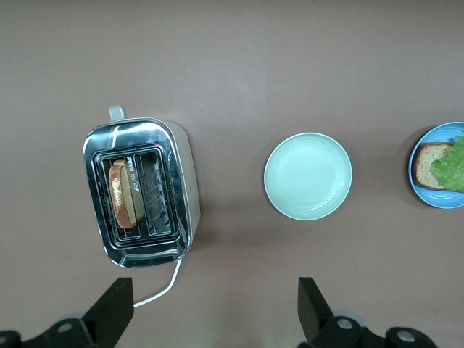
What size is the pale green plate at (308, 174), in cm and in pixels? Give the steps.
Actual span ≈ 19.7 cm
Edges: (308, 133), (308, 220)
Span in the image = 220 - 133 = 87 px
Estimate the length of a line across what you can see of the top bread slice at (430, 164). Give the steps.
Actual span ≈ 10.3 cm
Edges: (427, 188), (434, 142)
Span in the image = √((434 - 427)² + (188 - 142)²) = 47 px
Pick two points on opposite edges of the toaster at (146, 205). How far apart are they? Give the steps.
Actual span ≈ 24.4 cm
Edges: (130, 119), (158, 264)
Span in the image = √((158 - 130)² + (264 - 119)²) = 148 px
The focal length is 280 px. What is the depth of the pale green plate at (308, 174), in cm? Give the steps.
Distance from the camera = focal length × actual span / span in the image = 280 × 19.7 / 87 = 63.4 cm
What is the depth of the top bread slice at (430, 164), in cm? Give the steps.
Distance from the camera = focal length × actual span / span in the image = 280 × 10.3 / 47 = 61.4 cm
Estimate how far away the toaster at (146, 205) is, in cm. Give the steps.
Distance from the camera = focal length × actual span / span in the image = 280 × 24.4 / 148 = 46.2 cm
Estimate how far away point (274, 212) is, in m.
0.658
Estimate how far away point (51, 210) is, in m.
0.643
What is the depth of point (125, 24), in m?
0.585
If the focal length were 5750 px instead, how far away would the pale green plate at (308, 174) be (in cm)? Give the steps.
Distance from the camera = focal length × actual span / span in the image = 5750 × 19.7 / 87 = 1302.0 cm
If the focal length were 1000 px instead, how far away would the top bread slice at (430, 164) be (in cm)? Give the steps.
Distance from the camera = focal length × actual span / span in the image = 1000 × 10.3 / 47 = 219.1 cm
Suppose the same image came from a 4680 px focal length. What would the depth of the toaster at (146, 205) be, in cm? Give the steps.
Distance from the camera = focal length × actual span / span in the image = 4680 × 24.4 / 148 = 771.6 cm
